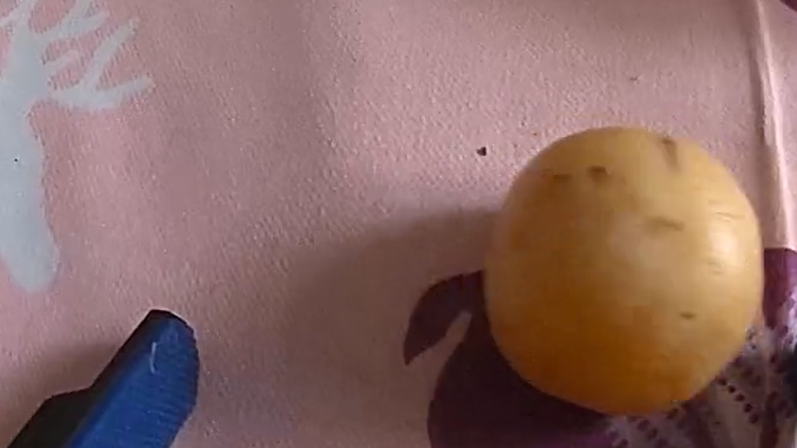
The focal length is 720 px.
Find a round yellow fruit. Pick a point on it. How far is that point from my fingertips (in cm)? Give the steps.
Where the fingertips would meet: pixel (491, 309), depth ≈ 13.1 cm
Round yellow fruit: pixel (621, 278), depth ≈ 8.9 cm
Ahead = object depth − fingertip depth = 8.9 − 13.1 = -4.2 cm
Right of the fingertips ≈ 1.7 cm
Down from the fingertips ≈ -1.5 cm
Straight-line distance = √(ahead² + right² + down²) = √((-4.2)² + 1.7² + (-1.5)²) = 4.8 cm
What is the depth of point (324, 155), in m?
0.134
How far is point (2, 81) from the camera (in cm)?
14.2
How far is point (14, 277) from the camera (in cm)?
11.6
